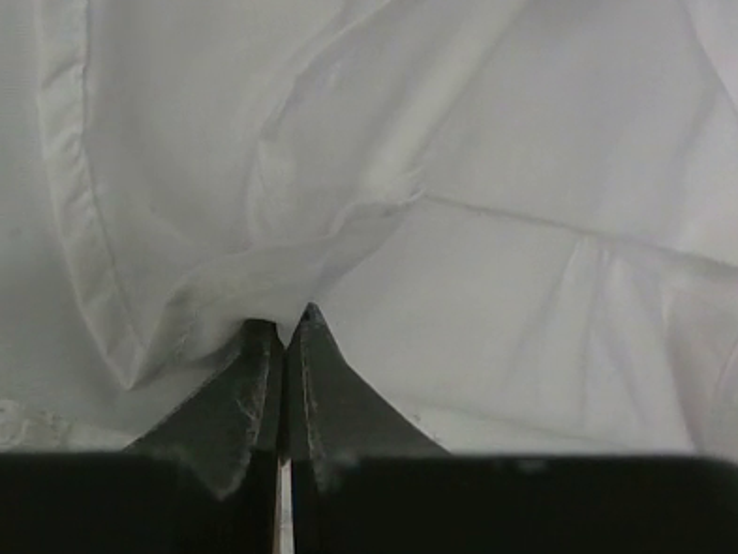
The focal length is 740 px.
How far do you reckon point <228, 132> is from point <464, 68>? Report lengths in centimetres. 6 cm
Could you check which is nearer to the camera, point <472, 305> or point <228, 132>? Point <228, 132>
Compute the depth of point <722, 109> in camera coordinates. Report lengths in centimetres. 26 cm
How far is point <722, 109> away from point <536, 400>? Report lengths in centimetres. 12 cm
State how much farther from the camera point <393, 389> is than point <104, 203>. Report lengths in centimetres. 6 cm
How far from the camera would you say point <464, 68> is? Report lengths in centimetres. 18 cm
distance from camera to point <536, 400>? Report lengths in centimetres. 25 cm
